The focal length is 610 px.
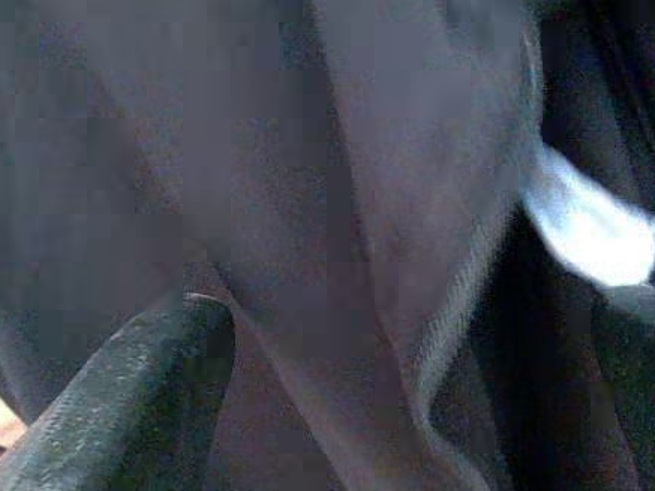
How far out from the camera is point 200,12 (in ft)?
0.348

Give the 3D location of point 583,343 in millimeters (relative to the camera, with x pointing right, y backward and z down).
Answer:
(41, -93, 16)

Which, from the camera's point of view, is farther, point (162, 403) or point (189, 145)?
point (189, 145)

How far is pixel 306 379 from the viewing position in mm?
118

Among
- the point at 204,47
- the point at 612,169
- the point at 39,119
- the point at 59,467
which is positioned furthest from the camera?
the point at 39,119

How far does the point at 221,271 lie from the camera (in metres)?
0.119

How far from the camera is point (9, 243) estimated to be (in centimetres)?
16.0

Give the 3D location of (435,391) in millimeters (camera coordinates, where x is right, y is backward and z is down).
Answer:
(16, -88, 22)

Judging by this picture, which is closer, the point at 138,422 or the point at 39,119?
the point at 138,422

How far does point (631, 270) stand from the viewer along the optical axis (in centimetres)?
8.7

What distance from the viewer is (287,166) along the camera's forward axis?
106 millimetres

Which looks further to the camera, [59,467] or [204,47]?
[204,47]

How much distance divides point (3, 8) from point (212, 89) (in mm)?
58

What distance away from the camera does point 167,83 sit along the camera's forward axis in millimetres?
114

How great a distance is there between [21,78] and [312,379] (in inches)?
3.60

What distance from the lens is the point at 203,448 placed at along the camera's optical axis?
0.276 feet

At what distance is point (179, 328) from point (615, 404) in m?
0.064

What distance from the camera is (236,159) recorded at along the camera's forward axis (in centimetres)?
11.0

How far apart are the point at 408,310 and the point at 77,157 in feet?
0.294

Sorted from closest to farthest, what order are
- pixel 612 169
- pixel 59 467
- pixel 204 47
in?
pixel 59 467, pixel 612 169, pixel 204 47

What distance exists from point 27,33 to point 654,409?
0.137 metres

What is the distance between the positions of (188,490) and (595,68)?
0.078 meters

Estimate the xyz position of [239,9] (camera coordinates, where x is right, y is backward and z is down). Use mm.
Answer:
(-14, -102, -38)
